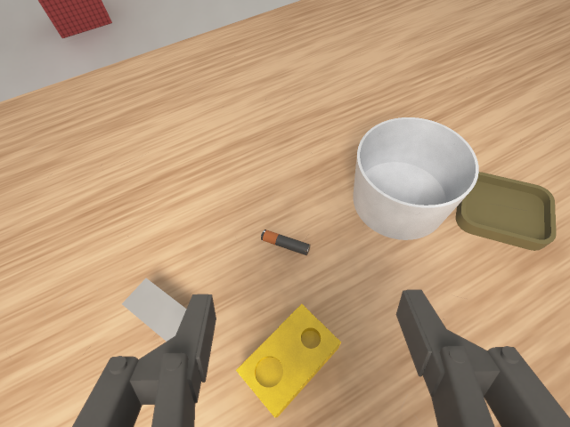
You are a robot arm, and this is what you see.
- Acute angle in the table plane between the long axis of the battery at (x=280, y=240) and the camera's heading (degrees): 64
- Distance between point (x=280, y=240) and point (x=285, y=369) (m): 0.107
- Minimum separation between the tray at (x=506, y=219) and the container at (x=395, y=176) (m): 0.008
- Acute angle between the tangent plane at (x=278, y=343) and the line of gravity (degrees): 90
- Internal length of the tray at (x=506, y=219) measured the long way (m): 0.069
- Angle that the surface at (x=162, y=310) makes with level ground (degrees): 0
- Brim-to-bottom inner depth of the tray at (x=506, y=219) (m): 0.009
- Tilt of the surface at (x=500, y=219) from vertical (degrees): 90
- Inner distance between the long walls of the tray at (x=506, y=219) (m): 0.056
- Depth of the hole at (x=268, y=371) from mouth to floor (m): 0.005
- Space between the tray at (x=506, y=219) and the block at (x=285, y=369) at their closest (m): 0.157
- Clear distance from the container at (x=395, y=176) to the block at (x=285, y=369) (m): 0.098
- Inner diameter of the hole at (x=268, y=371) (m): 0.019
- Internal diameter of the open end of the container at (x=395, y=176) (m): 0.091
